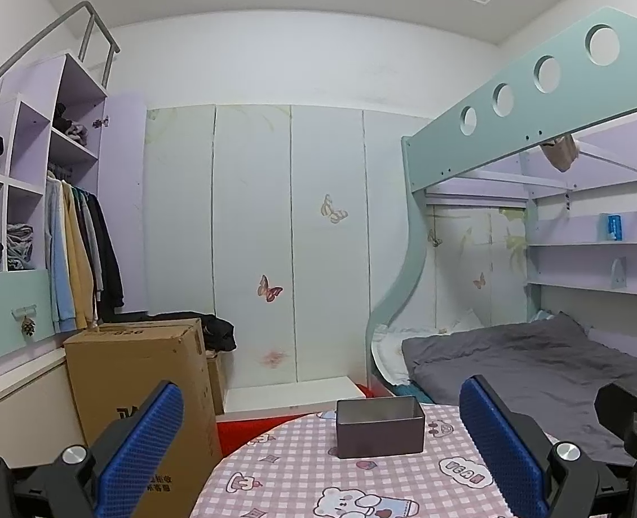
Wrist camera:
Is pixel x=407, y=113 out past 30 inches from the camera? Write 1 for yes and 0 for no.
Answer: 1
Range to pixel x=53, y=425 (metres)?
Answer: 0.73 metres
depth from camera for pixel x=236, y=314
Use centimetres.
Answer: 168 centimetres
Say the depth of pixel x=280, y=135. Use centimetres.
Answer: 173 centimetres
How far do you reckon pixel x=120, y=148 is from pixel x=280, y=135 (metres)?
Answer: 0.83 metres
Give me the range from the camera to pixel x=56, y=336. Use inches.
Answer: 38 inches
